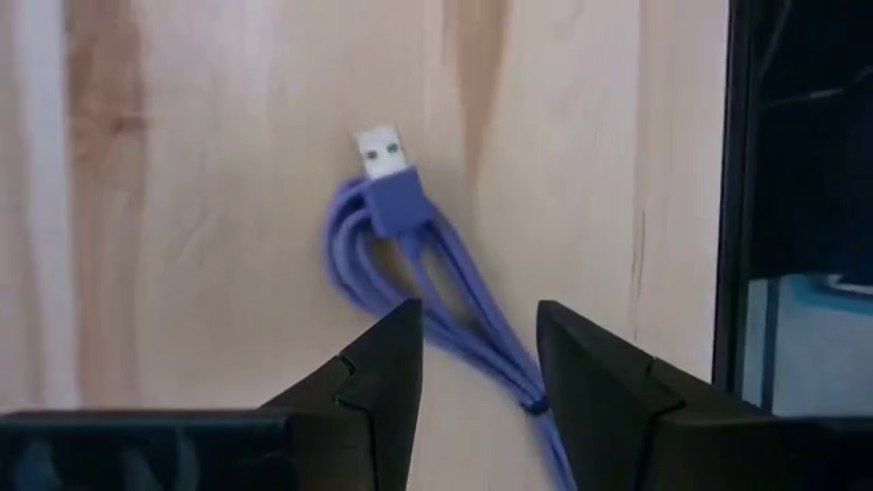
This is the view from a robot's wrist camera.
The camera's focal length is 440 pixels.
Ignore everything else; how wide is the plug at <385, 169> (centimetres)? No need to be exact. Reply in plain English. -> The breadth of the plug at <385, 169> is about 1 centimetre.
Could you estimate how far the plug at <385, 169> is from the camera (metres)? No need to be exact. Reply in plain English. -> The plug at <385, 169> appears at a camera distance of 0.12 metres.
